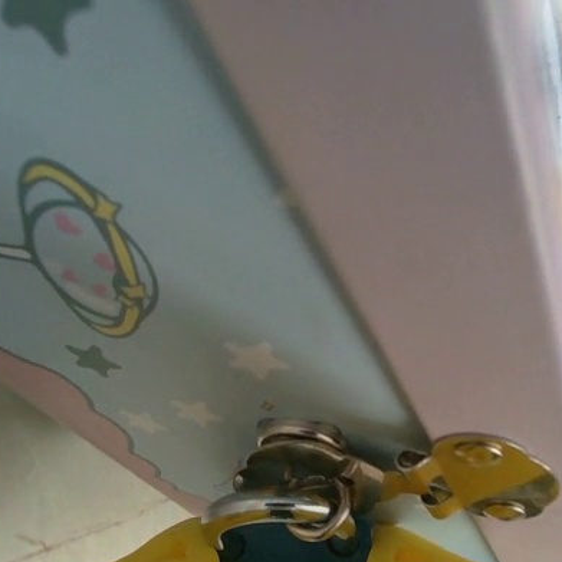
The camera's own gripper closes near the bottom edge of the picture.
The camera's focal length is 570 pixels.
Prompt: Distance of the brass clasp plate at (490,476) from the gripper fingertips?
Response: 3.6 centimetres, roughly.

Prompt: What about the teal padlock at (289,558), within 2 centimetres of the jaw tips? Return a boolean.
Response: True

